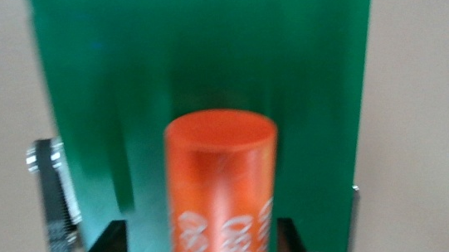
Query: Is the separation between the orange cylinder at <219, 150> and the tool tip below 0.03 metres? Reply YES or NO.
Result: NO
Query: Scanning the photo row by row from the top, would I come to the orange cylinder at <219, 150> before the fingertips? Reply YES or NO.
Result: YES
